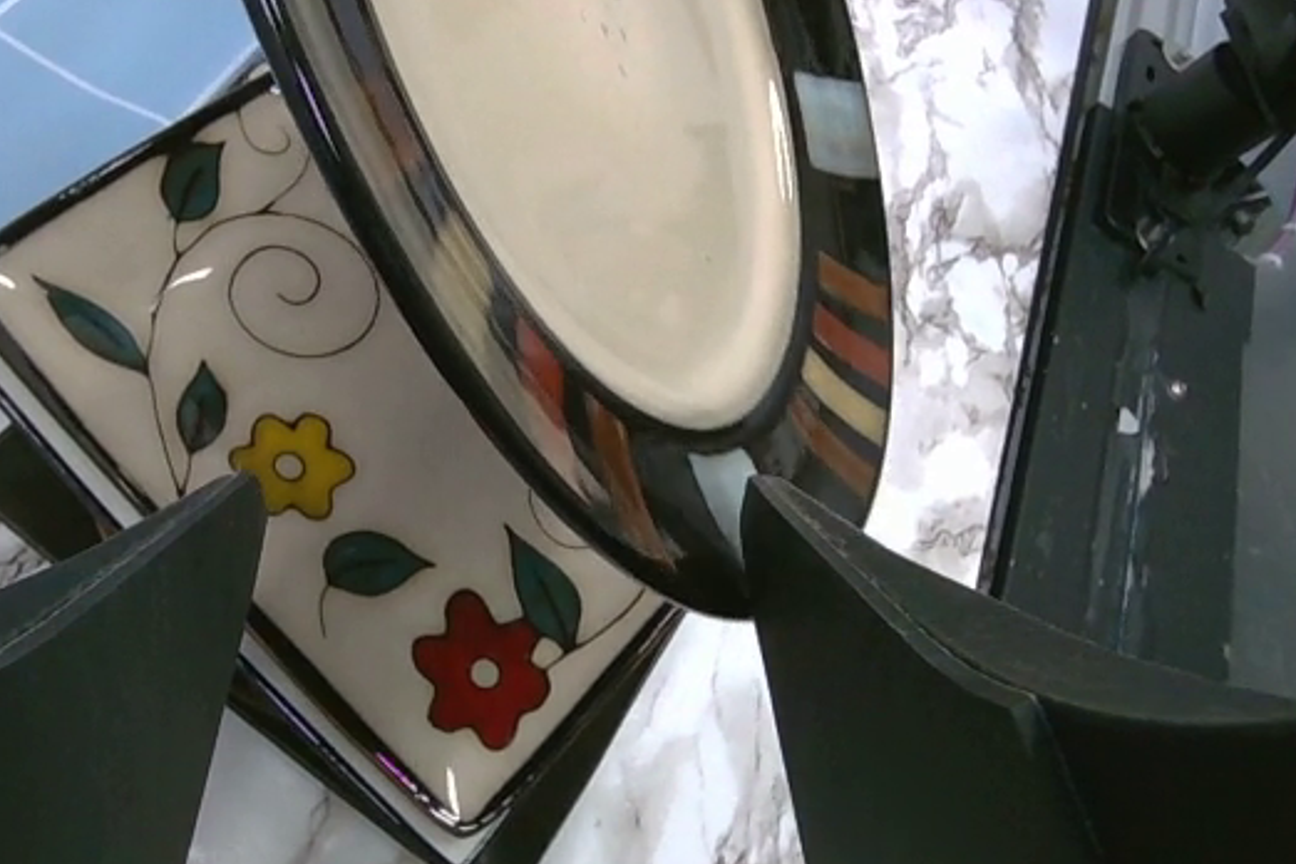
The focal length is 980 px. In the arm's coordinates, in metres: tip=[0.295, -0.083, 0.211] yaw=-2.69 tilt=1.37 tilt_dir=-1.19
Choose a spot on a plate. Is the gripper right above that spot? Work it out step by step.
Plate: at (189, 319)
Going straight down, the gripper lands at: (498, 504)
Gap right in the picture ≈ -0.059 m
Gap up in the picture ≈ 0.099 m
Picture right, in the arm's axes = (cos(yaw), sin(yaw)) = (cos(-2.69), sin(-2.69)) = (-0.900, -0.436)
Picture up, in the arm's axes = (-sin(yaw), cos(yaw)) = (0.436, -0.900)
Move = gap right × picture right + gap up × picture up = -0.059 × (-0.900, -0.436) + 0.099 × (0.436, -0.900) = (0.096, -0.063) m
New position = tip + move = (0.295, -0.083) + (0.096, -0.063) = (0.391, -0.146) m
Distance to move = √(0.096² + (-0.063)²) = 0.115 m
Lined up (within 0.02 m)? 0.115 ≥ 0.02, so no
